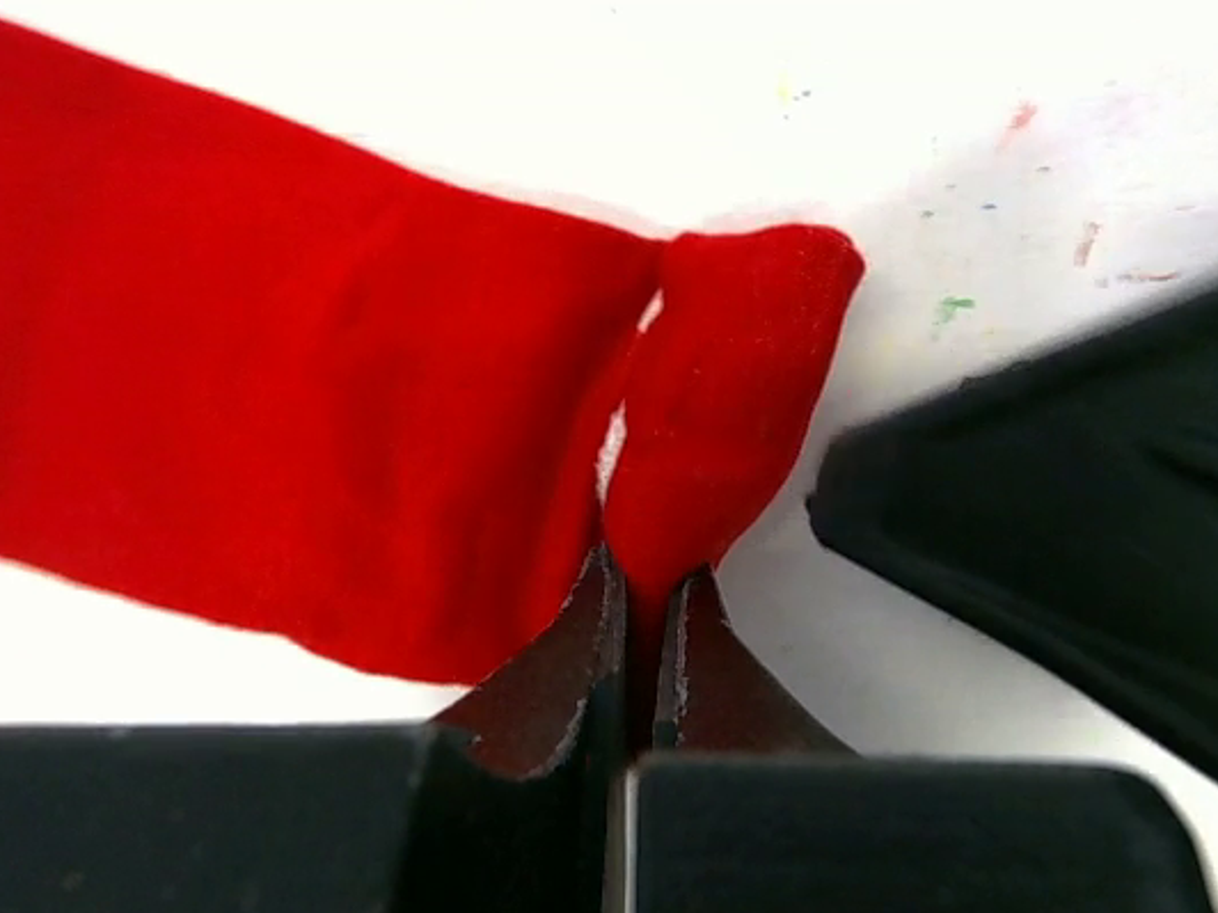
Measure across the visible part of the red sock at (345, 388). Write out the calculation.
Physical size ≈ 8.0 cm
Edges: (283, 631), (402, 170)
Size in the image = √((402 - 283)² + (631 - 170)²) = 476 px
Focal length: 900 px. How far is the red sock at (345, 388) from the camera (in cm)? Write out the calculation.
Distance = focal length · physical size / size in the image = 900 · 8.0 / 476 = 15.1 cm
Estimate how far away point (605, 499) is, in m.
0.15
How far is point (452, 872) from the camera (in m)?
0.04
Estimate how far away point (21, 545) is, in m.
0.14
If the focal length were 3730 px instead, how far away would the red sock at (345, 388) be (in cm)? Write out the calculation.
Distance = focal length · physical size / size in the image = 3730 · 8.0 / 476 = 62.7 cm
